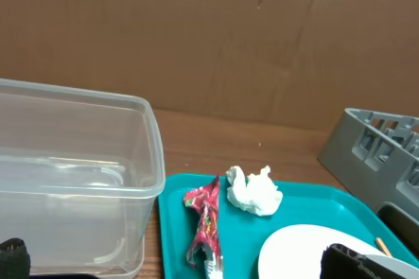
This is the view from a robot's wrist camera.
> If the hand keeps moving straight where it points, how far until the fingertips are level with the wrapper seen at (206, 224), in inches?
6.4
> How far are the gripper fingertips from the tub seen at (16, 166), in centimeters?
34.0
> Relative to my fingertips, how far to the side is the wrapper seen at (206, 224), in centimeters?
right: 2.9
